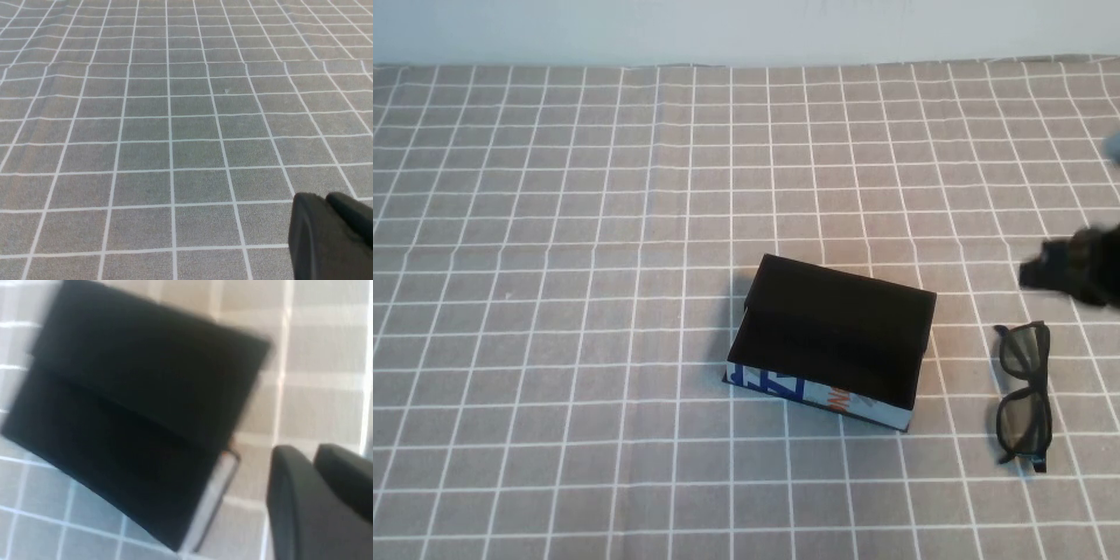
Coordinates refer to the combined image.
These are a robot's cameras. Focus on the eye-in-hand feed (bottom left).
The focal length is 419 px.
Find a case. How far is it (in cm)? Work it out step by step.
Position in the image: (135, 406)
Opposite edges: (99, 496), (174, 308)
Span in the image = √((174 - 99)² + (496 - 308)²) = 202 px
Actual span ≈ 13.2 cm
Depth = focal length · actual span / span in the image = 419 · 13.2 / 202 = 27.4 cm
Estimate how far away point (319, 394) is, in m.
0.258
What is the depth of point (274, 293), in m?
0.280
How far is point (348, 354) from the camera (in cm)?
25.4
